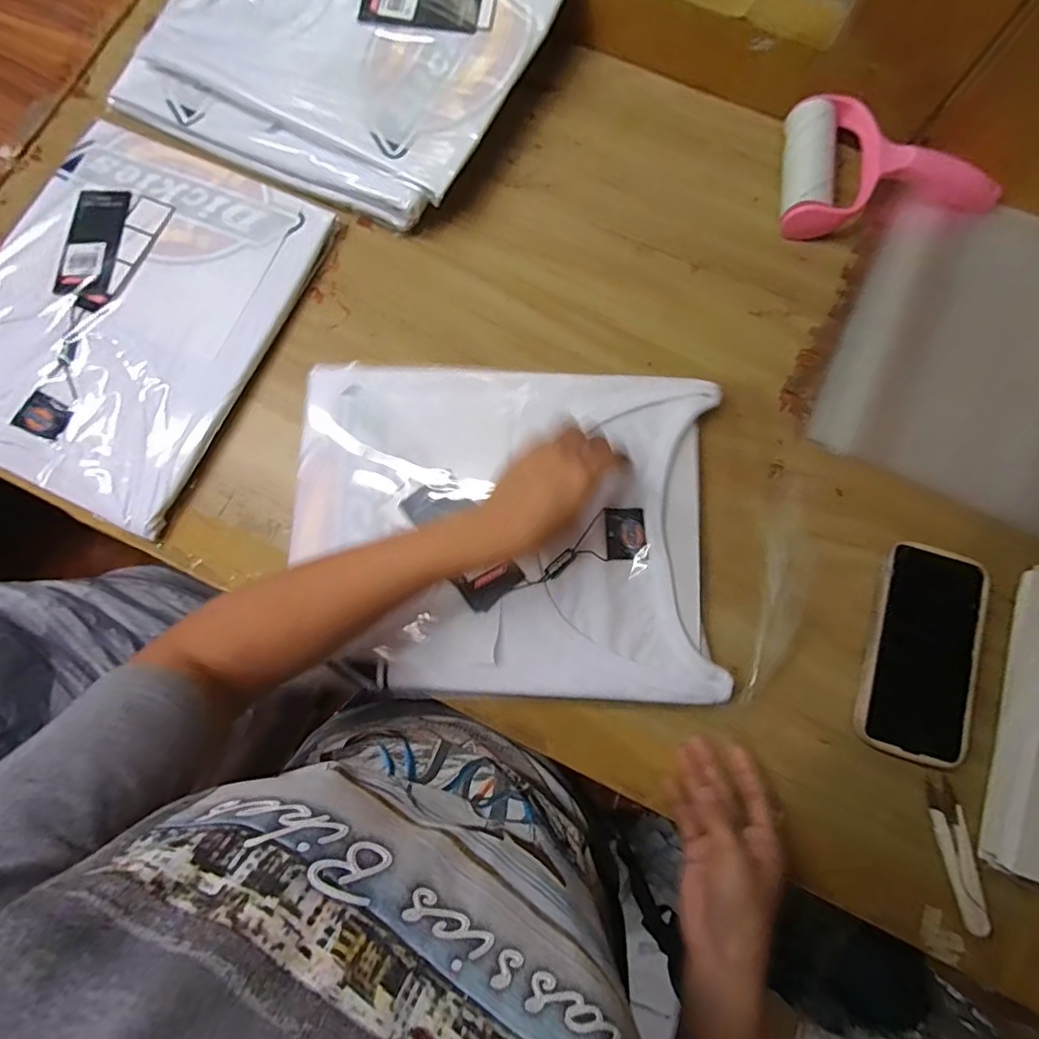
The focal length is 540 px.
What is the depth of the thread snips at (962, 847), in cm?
38.6
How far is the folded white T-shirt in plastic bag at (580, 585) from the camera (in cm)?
42.6
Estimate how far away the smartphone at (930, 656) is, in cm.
41.1
